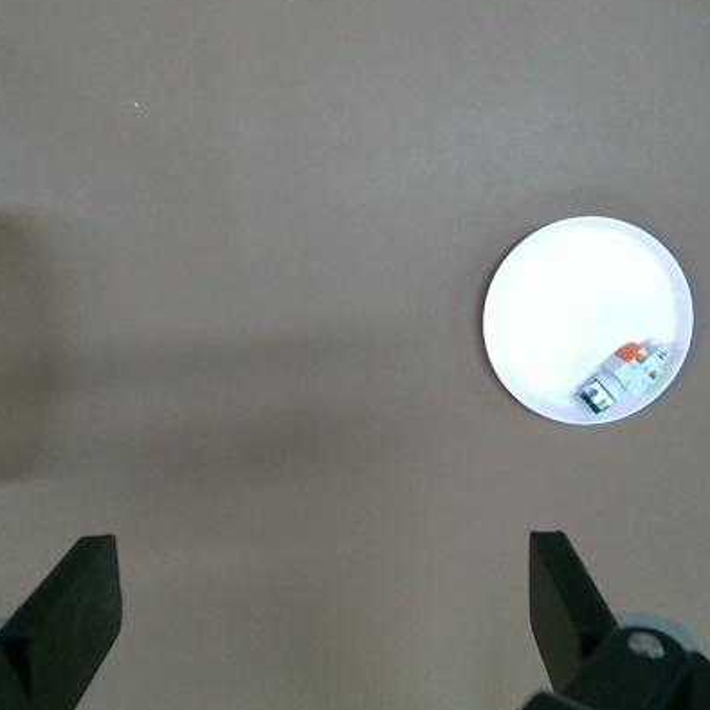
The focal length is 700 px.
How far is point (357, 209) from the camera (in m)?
0.627
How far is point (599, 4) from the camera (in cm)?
60.5
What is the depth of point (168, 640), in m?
0.670
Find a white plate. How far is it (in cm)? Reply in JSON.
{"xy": [588, 285], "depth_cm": 62.3}
